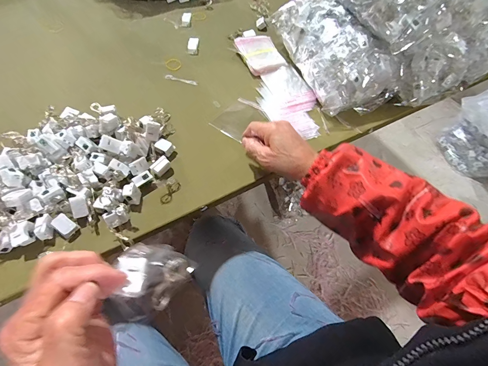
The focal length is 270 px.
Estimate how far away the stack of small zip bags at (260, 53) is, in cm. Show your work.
Endpoints: (234, 40), (286, 64)
True size ≈ 12.0 cm
Size in the image = √((286 - 234)² + (64 - 40)²) = 57 px
Distance = focal length × true size / size in the image = 270 × 12.0 / 57 = 56.8 cm
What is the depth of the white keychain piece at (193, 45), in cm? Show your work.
Endpoints: (193, 37), (192, 55)
True size ≈ 3.8 cm
Size in the image = √((193 - 192)² + (55 - 37)²) = 18 px
Distance = focal length × true size / size in the image = 270 × 3.8 / 18 = 57.0 cm
